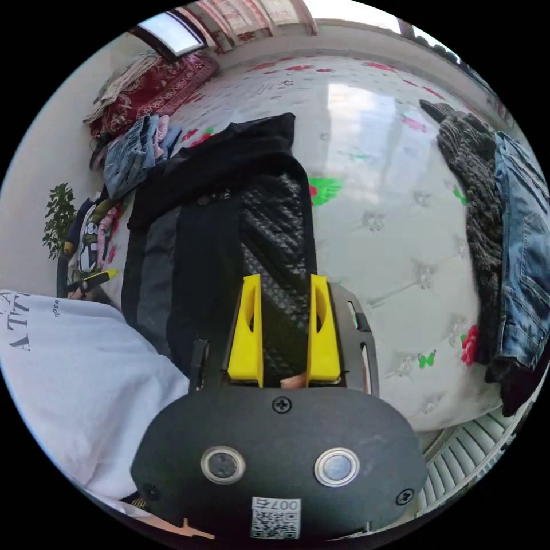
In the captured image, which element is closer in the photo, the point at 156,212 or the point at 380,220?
the point at 380,220

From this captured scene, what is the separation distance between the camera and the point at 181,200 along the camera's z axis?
316 millimetres

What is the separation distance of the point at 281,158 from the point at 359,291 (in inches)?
10.17

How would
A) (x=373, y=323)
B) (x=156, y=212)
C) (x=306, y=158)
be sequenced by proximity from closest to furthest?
(x=373, y=323) < (x=306, y=158) < (x=156, y=212)

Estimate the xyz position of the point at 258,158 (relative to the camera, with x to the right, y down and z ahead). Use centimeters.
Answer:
(-3.3, -22.7, 25.0)

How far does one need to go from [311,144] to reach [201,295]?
1.248ft

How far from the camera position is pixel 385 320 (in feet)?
0.660

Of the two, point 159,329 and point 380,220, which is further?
point 159,329

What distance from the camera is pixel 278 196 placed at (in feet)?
0.805

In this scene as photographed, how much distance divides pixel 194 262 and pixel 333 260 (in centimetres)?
24.7

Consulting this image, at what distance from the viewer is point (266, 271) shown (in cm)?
23.9

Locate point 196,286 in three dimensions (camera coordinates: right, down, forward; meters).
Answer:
(-0.148, 0.012, 0.277)

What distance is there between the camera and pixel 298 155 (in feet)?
0.886

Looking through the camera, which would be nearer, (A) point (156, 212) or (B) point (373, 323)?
(B) point (373, 323)

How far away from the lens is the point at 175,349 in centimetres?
27.6

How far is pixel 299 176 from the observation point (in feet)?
0.793

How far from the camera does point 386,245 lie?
211 mm

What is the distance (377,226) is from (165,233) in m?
0.434

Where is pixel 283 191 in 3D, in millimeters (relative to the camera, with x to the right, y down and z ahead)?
(12, -146, 241)

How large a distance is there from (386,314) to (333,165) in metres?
0.275

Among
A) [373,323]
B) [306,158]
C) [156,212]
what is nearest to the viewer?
[373,323]

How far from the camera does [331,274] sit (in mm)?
229

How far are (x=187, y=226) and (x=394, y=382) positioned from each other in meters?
0.483
